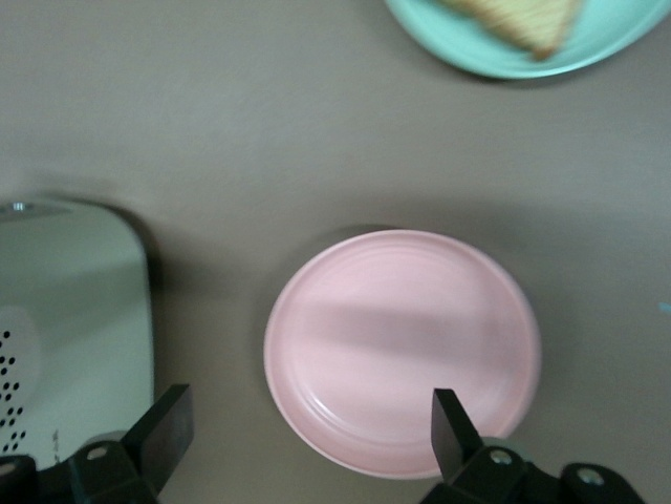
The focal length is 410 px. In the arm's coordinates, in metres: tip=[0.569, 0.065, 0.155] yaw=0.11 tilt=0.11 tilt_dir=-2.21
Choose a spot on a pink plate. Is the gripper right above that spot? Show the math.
Pink plate: at (401, 352)
Spot straight below the gripper: (340, 303)
Offset right in the picture ≈ 0.047 m
Offset up in the picture ≈ -0.040 m
Picture right, in the arm's axes = (cos(yaw), sin(yaw)) = (cos(0.11), sin(0.11)) = (0.994, 0.110)
Picture up, in the arm's axes = (-sin(yaw), cos(yaw)) = (-0.110, 0.994)
Move = offset right * picture right + offset up * picture up = 0.047 * (0.994, 0.110) + (-0.040) * (-0.110, 0.994) = (0.051, -0.035) m
Goal = tip + move = (0.569, 0.065) + (0.051, -0.035) = (0.620, 0.030) m
Length of the move = sqrt(0.051^2 + (-0.035)^2) = 0.062 m
Lined up (within 0.02 m)? 0.062 >= 0.02, so no
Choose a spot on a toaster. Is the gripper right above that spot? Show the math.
Toaster: at (63, 336)
Spot straight below the gripper: (340, 303)
Offset right in the picture ≈ -0.147 m
Offset up in the picture ≈ 0.010 m, after correcting for the viewing angle (in raw pixels, the point is below the landing spot)
Picture right, in the arm's axes = (cos(yaw), sin(yaw)) = (cos(0.11), sin(0.11)) = (0.994, 0.110)
Picture up, in the arm's axes = (-sin(yaw), cos(yaw)) = (-0.110, 0.994)
Move = offset right * picture right + offset up * picture up = -0.147 * (0.994, 0.110) + 0.010 * (-0.110, 0.994) = (-0.147, -0.006) m
Goal = tip + move = (0.569, 0.065) + (-0.147, -0.006) = (0.422, 0.059) m
Length of the move = sqrt((-0.147)^2 + (-0.006)^2) = 0.147 m
Lined up (within 0.02 m)? 0.147 >= 0.02, so no
